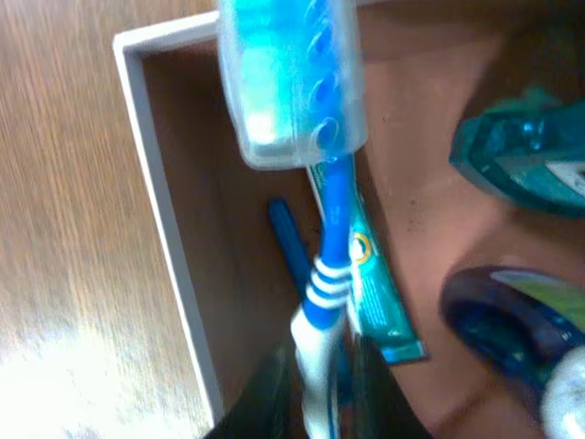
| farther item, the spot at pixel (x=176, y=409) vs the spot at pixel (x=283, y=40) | the spot at pixel (x=176, y=409) |
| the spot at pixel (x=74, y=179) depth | 0.202 m |
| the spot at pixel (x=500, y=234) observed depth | 0.205 m |
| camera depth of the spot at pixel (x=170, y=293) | 0.210 m |
